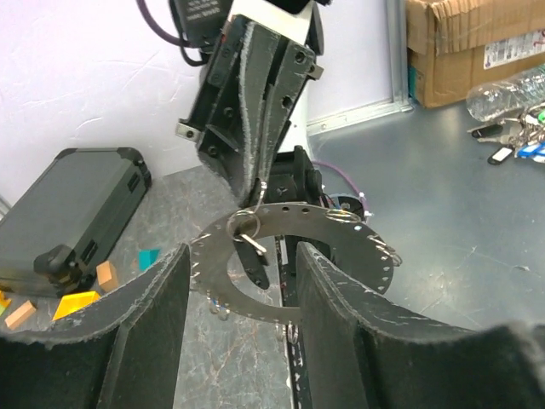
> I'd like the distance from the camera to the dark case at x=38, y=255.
24.3 in.
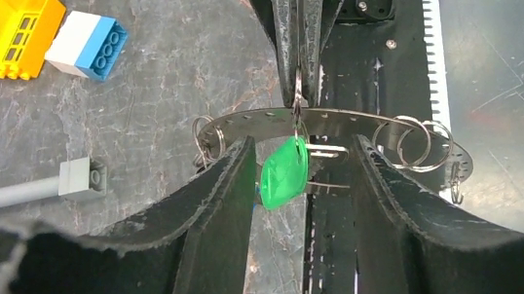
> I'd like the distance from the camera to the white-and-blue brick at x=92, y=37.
17.8 in.
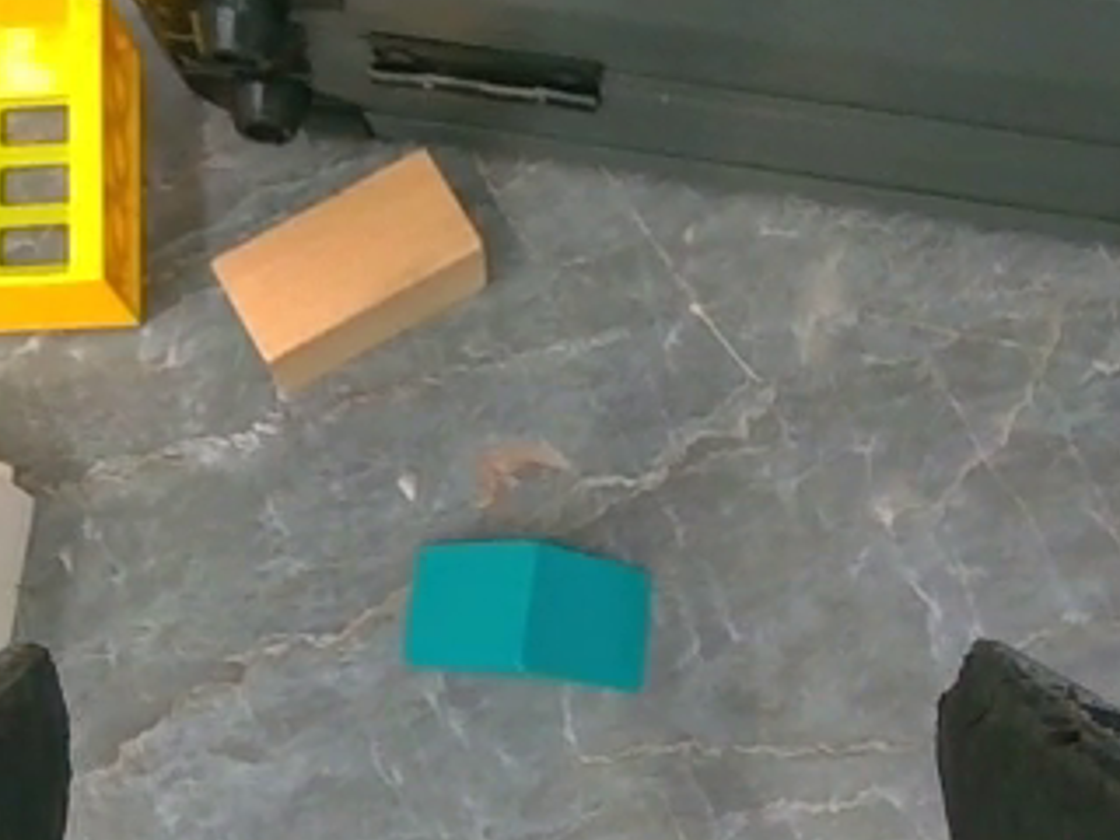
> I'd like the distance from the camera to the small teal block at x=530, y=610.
11.5 in.
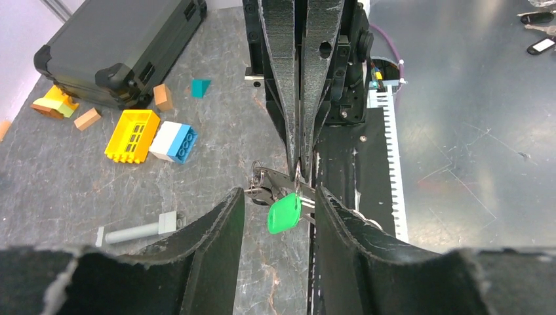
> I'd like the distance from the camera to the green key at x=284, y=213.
7.2 in.
